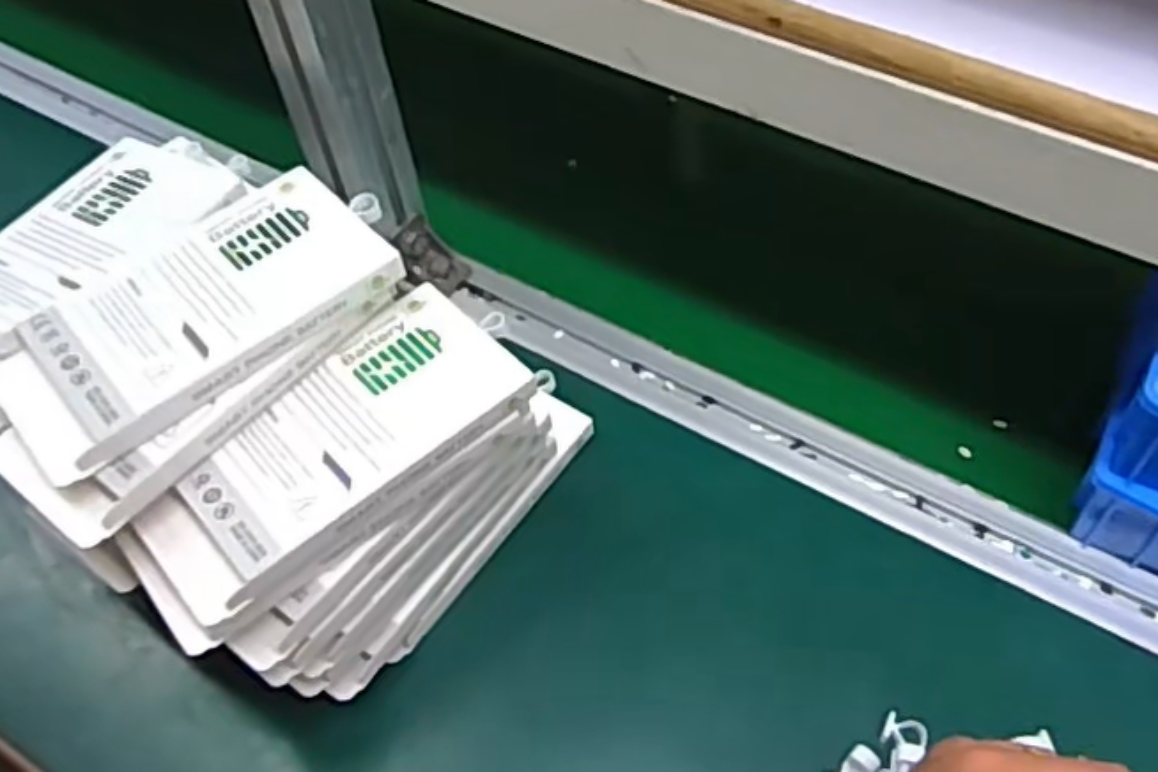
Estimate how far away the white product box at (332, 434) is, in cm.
39.8
